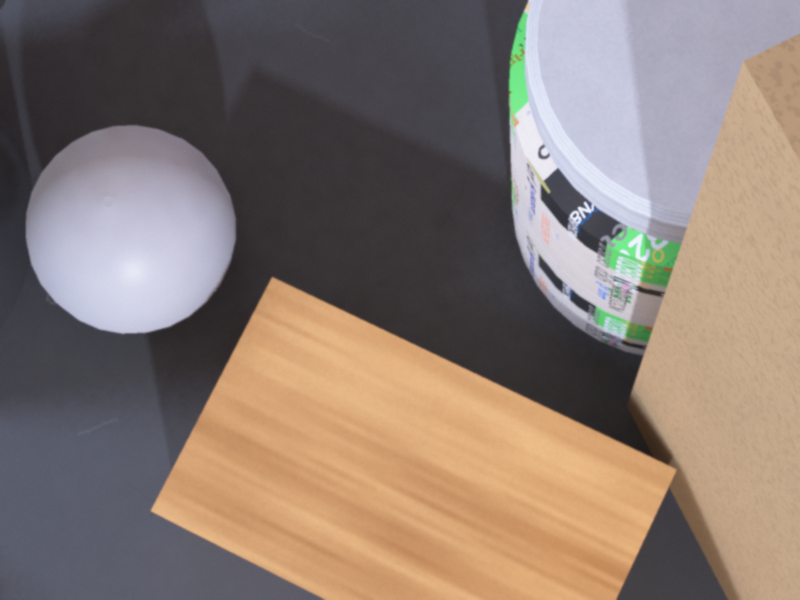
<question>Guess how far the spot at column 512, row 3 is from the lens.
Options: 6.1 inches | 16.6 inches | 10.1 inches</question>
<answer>16.6 inches</answer>
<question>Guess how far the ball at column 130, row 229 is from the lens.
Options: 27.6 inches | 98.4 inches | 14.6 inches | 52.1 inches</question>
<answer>14.6 inches</answer>
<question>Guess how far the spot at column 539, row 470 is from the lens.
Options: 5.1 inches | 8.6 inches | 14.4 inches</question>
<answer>14.4 inches</answer>
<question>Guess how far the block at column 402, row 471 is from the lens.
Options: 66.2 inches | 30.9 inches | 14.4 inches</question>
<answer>14.4 inches</answer>
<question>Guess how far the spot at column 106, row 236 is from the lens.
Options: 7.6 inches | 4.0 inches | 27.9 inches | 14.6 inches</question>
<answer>14.6 inches</answer>
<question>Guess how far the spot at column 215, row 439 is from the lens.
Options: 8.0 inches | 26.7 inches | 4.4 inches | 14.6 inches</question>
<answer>14.6 inches</answer>
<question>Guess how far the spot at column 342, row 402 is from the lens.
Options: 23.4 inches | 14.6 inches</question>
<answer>14.6 inches</answer>
